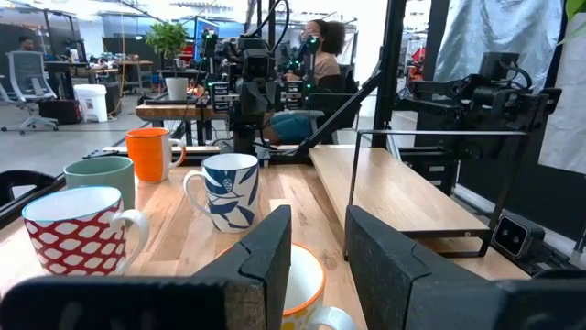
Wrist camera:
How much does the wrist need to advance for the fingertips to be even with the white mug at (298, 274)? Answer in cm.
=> 8.3 cm.
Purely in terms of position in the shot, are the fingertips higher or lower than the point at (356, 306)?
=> Higher.
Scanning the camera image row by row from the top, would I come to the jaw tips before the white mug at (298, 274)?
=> Yes.
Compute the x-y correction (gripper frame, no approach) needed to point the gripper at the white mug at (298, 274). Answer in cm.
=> Left 0.8 cm, then down 9.4 cm.
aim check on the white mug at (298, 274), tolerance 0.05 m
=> No.
